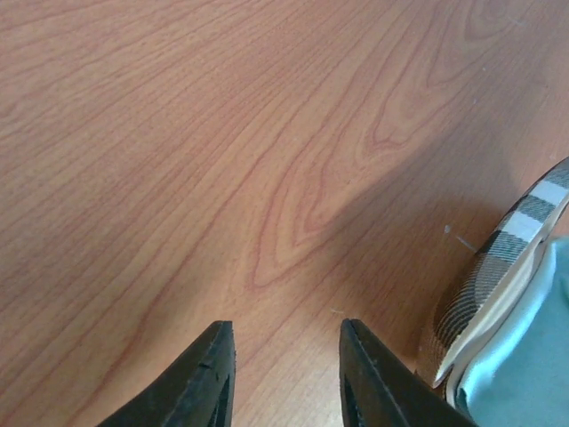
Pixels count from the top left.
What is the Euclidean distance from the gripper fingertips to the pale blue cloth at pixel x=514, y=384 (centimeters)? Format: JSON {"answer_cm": 12.9}
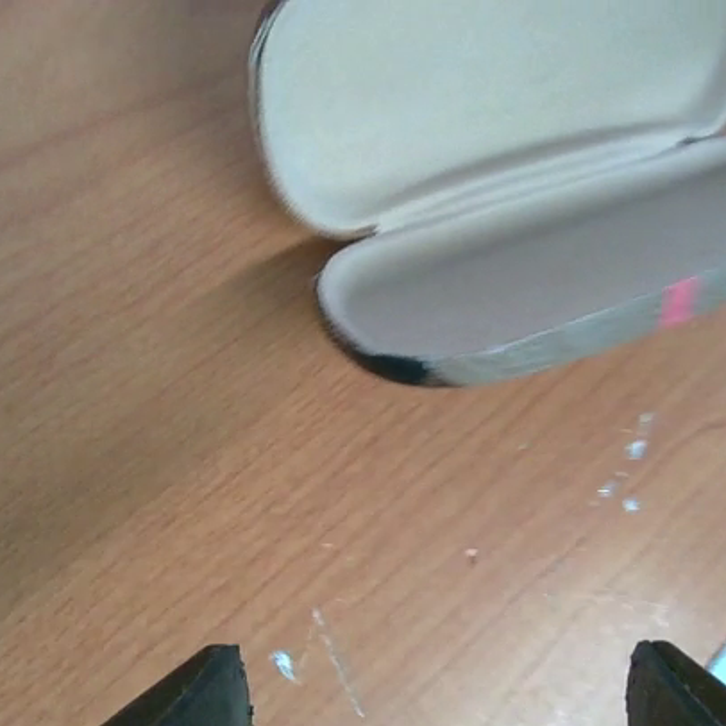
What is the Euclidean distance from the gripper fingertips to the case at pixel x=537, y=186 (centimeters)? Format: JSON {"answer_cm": 14.5}
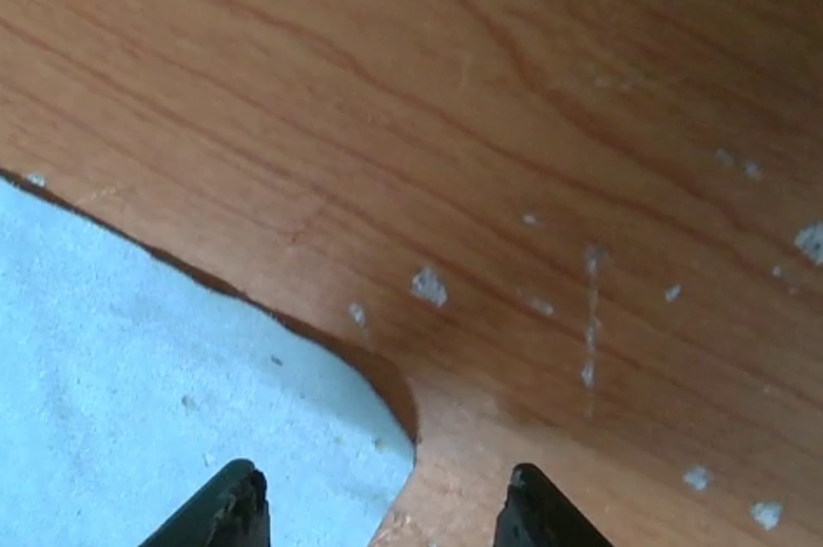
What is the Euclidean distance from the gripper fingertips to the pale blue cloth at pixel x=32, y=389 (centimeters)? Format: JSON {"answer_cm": 6.8}
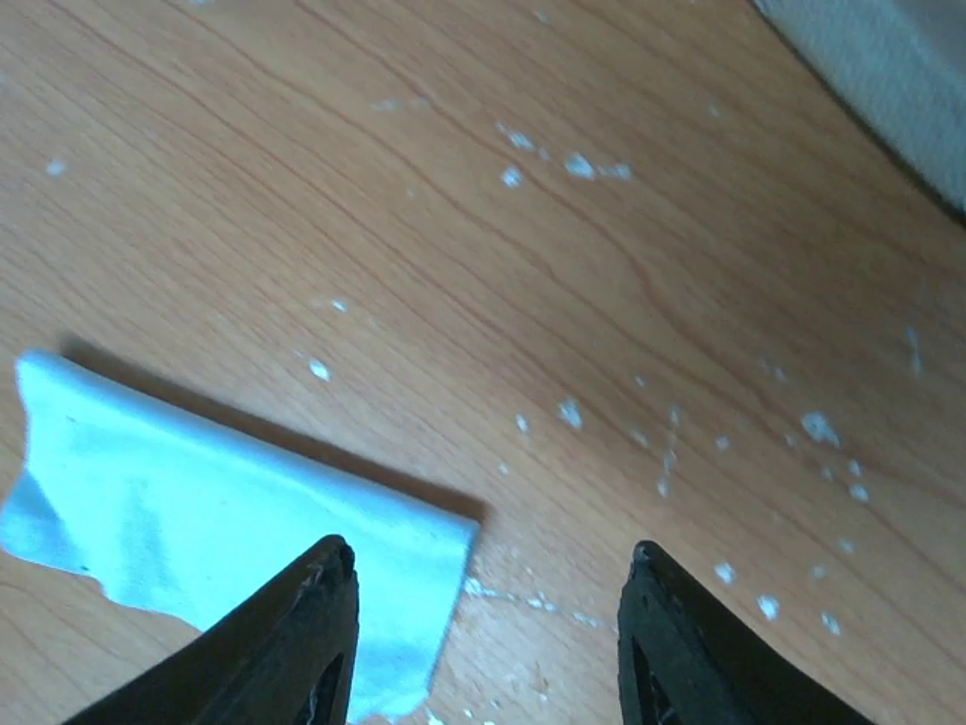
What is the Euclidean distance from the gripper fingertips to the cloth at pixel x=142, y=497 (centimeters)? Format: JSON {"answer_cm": 12.8}
